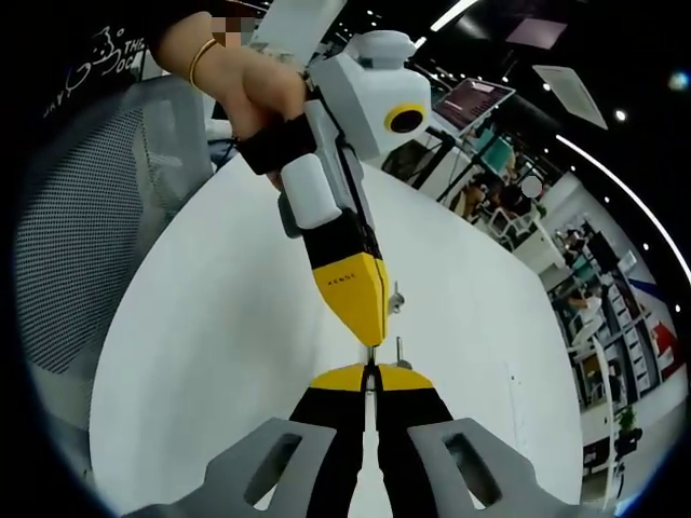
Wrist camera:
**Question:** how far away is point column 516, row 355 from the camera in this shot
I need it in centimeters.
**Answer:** About 37.1 cm.

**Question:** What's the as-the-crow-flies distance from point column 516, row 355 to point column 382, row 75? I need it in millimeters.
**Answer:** I'd say 517 mm.

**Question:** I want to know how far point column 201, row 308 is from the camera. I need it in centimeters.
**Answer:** Around 17.3 cm.

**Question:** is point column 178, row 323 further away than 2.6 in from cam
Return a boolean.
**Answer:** true

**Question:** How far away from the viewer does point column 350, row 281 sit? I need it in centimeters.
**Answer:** Looks like 9.9 cm.

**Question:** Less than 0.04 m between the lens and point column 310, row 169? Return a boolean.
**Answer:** false

